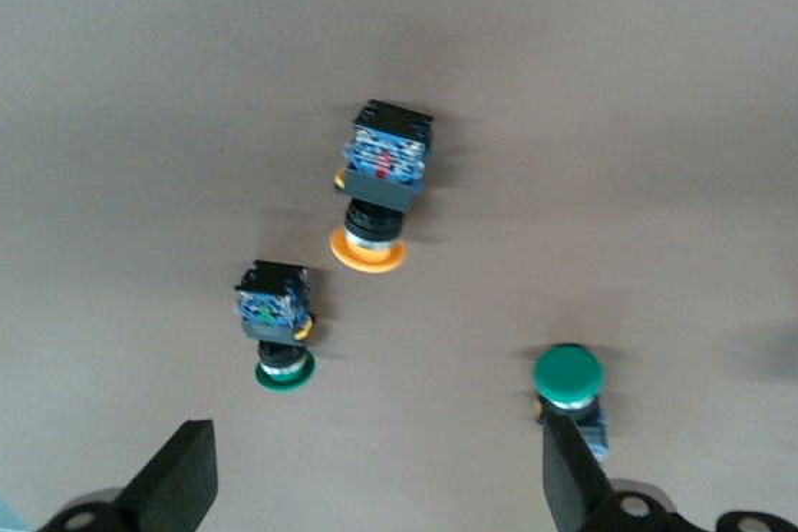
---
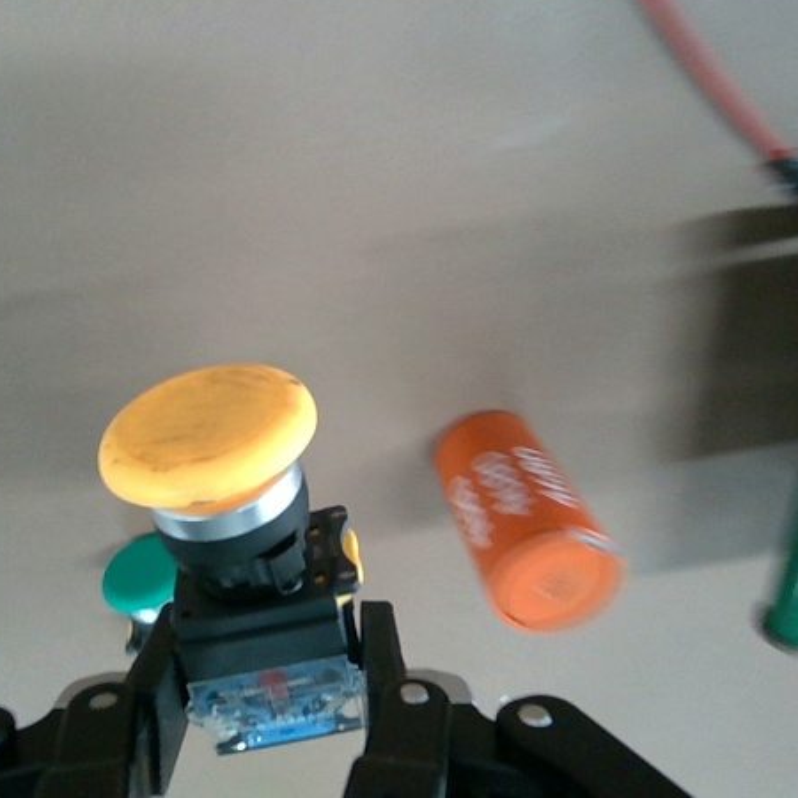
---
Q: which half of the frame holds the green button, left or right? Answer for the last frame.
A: Left.
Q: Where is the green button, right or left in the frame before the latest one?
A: Right.
